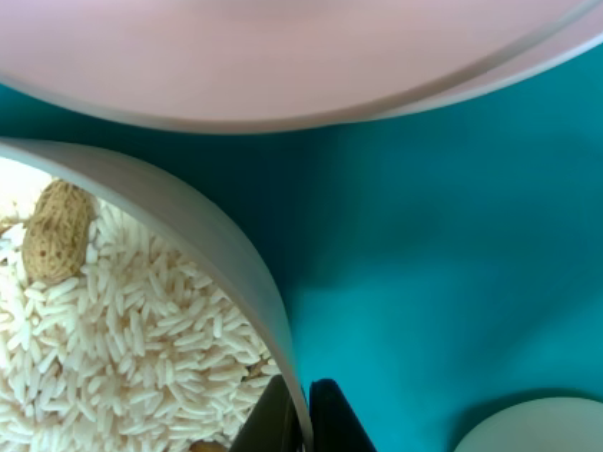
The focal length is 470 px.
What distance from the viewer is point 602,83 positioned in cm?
9.7

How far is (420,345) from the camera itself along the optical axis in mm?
123

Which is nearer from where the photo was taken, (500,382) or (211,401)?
(211,401)

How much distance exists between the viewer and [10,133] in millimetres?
105

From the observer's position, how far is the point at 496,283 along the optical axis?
0.115 meters

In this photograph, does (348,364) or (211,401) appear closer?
(211,401)

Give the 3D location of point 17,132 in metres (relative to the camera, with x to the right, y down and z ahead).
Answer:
(-0.064, -0.021, 0.104)

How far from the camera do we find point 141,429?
100 millimetres

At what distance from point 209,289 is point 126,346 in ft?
0.070

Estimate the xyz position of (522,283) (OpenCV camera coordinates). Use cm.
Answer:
(5.5, 1.4, 11.4)

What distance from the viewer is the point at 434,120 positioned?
0.102 metres

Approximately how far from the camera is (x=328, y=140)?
0.342 feet

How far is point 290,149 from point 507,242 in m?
0.056

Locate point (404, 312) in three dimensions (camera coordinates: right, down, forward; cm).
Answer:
(2.7, 2.2, 11.9)

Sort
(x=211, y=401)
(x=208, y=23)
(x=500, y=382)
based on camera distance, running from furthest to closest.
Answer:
(x=500, y=382)
(x=211, y=401)
(x=208, y=23)

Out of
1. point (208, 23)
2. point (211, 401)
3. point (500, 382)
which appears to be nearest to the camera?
point (208, 23)

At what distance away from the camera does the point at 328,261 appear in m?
0.115

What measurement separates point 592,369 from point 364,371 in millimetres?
61

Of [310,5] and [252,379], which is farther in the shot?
[252,379]

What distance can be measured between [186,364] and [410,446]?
76mm

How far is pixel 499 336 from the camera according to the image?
120mm

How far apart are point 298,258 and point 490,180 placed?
1.90 inches

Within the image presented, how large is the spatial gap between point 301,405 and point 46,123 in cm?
8.3
